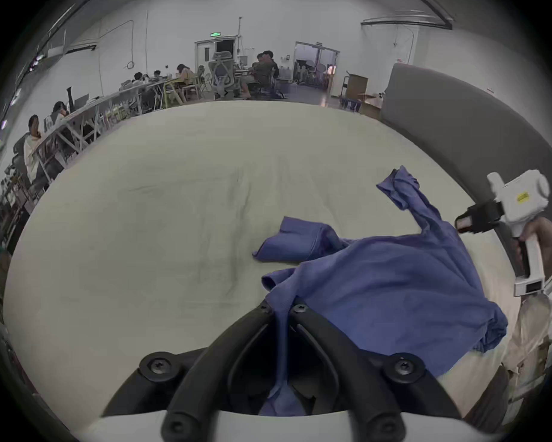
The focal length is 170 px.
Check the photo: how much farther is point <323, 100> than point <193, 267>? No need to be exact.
426 centimetres
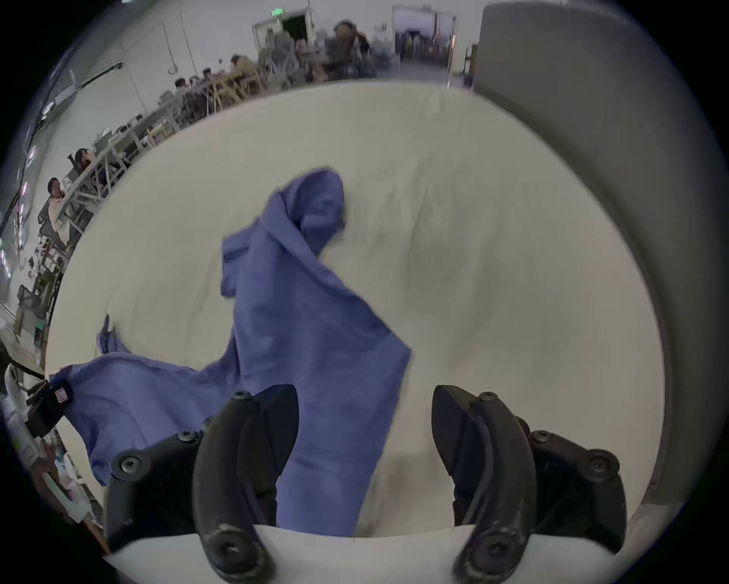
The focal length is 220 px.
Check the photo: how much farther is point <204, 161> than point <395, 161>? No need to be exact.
7 centimetres
